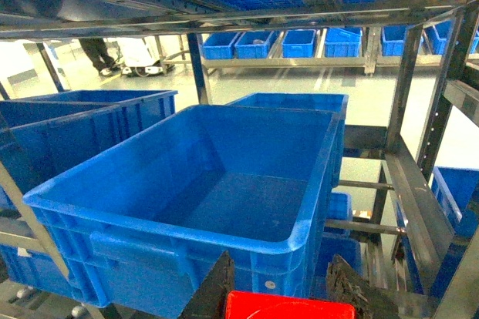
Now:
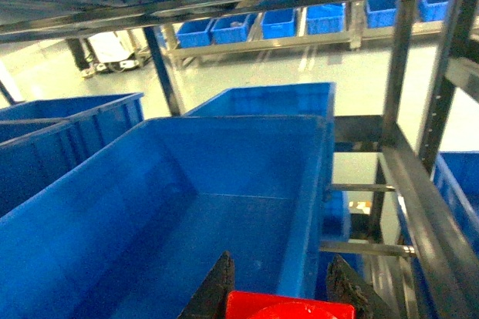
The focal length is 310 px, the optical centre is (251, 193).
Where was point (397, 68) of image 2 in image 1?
[402, 86]
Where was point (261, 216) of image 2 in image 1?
[278, 191]
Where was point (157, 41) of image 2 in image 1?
[198, 46]
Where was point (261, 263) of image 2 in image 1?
[278, 222]
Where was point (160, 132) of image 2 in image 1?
[201, 116]
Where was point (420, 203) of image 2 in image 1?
[412, 195]
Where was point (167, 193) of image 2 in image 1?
[200, 168]
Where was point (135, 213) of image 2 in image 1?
[176, 178]
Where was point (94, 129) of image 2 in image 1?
[136, 115]
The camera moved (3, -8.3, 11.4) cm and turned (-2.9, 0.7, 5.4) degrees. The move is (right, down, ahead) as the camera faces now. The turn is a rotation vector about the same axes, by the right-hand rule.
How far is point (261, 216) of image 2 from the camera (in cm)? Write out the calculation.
In image 1: (278, 191)
Lens distortion: small
Without the rotation = (278, 191) rotated by (2.9, -0.7, -5.4) degrees = (273, 173)
Disparity in y = 173 − 216 = -43 px
Pixels from centre = 173 − 193 = -20 px
Depth = (focal length × move down − pixels from centre × move ahead) ÷ disparity = (310 × (-8.3) − (-20) × 11.4) ÷ (-43) = (-2573 − (-228)) ÷ (-43) = -2345 ÷ (-43) = 54.5 cm
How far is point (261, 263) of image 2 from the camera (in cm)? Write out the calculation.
In image 1: (278, 222)
Lens distortion: small
Without the rotation = (278, 222) rotated by (2.9, -0.7, -5.4) degrees = (276, 204)
Disparity in y = 204 − 263 = -59 px
Pixels from centre = 204 − 193 = 11 px
Depth = (focal length × move down − pixels from centre × move ahead) ÷ disparity = (310 × (-8.3) − 11 × 11.4) ÷ (-59) = (-2573 − 125.4) ÷ (-59) = -2698.4 ÷ (-59) = 45.7 cm
